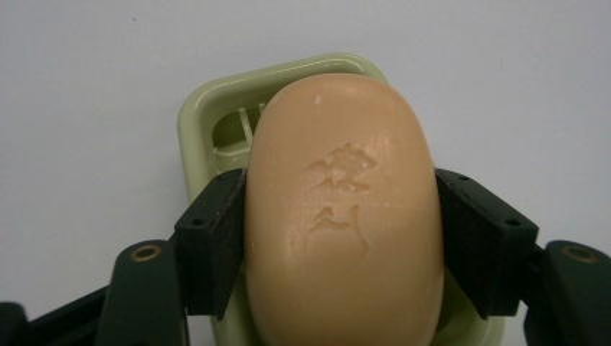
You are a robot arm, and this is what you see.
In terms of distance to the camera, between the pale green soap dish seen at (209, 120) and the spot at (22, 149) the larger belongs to the spot at (22, 149).
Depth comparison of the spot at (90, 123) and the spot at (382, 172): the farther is the spot at (90, 123).
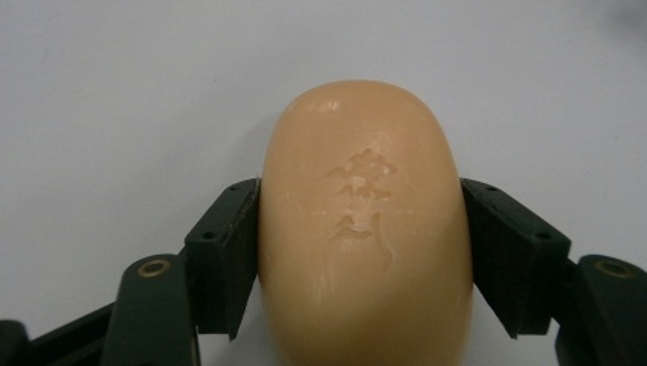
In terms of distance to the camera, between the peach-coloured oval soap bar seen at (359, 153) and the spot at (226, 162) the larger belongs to the spot at (226, 162).
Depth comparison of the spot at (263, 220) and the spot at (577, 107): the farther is the spot at (577, 107).
